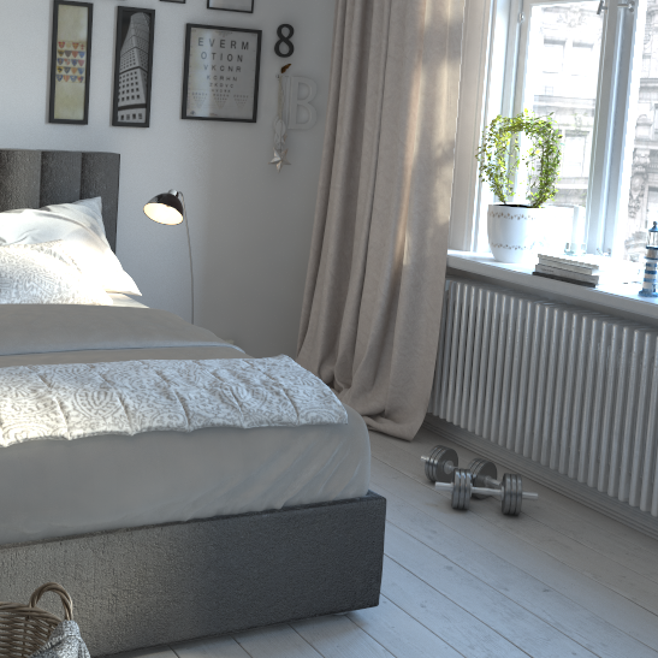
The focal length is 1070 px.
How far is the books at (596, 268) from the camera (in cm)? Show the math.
Endpoints: (538, 258), (643, 267)
True size ≈ 35.5 cm
Size in pixels = sqrt((643 - 538)^2 + (267 - 258)^2) = 105 px
Distance = focal length * true size / size in pixels = 1070 * 35.5 / 105 = 361.8 cm
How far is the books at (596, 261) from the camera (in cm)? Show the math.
Endpoints: (538, 261), (643, 265)
True size ≈ 35.1 cm
Size in pixels = sqrt((643 - 538)^2 + (265 - 261)^2) = 105 px
Distance = focal length * true size / size in pixels = 1070 * 35.1 / 105 = 357.7 cm
